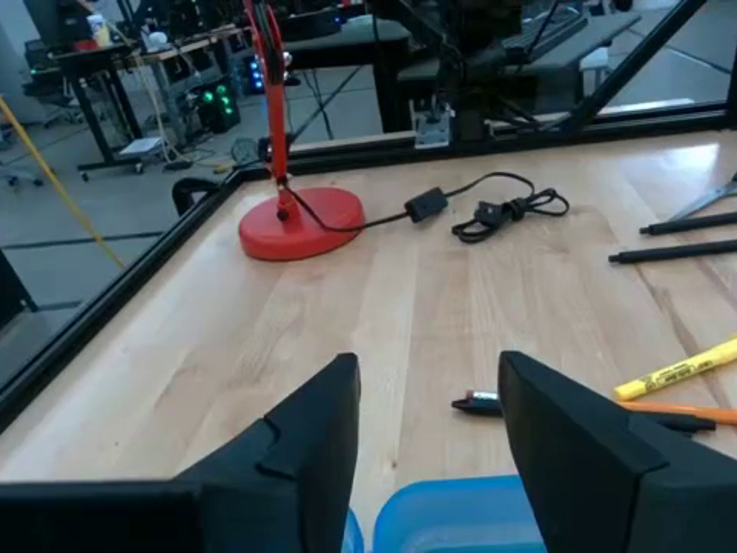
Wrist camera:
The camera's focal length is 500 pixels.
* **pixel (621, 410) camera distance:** 7.5 centimetres
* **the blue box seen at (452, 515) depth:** 24.5 centimetres
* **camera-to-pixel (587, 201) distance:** 54.4 centimetres
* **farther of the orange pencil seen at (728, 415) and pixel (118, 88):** Pixel (118, 88)
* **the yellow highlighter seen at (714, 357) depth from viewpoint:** 30.9 centimetres
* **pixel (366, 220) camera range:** 60.2 centimetres
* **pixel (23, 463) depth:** 34.7 centimetres
